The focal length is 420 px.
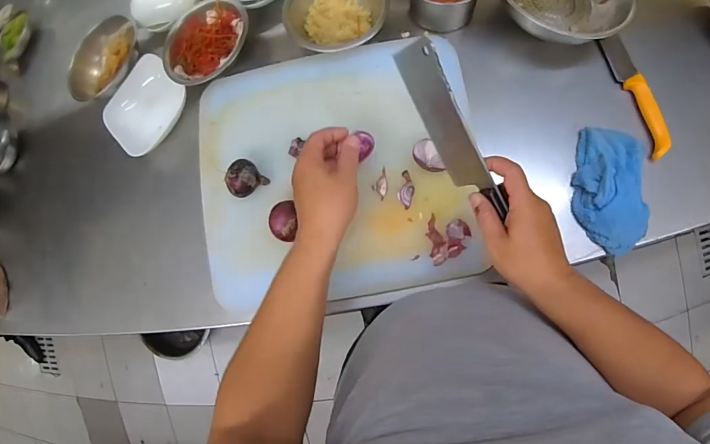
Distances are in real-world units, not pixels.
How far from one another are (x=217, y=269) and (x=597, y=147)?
0.568 meters

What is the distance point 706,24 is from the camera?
0.530 m

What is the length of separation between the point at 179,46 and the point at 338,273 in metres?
0.462

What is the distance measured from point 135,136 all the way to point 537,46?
2.225ft

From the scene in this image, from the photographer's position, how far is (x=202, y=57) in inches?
23.88

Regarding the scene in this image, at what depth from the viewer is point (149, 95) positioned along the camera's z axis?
61.4cm

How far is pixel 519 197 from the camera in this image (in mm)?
378

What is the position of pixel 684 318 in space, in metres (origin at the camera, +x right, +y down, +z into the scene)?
(1.282, 0.429, 1.236)

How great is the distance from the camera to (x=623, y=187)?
48.2 centimetres

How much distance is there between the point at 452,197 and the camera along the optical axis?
20.38 inches

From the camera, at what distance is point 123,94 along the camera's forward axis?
62.0 centimetres

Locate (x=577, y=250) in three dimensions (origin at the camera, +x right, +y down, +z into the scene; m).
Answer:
(0.311, 0.045, 0.524)

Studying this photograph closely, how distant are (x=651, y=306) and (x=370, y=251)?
4.412 ft

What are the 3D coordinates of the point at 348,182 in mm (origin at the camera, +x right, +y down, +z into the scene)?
(-8, -42, 446)

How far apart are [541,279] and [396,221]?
216mm

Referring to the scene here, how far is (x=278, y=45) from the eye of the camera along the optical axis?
66.2 centimetres

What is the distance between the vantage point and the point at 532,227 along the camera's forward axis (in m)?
0.370

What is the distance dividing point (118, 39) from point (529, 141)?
0.714 metres
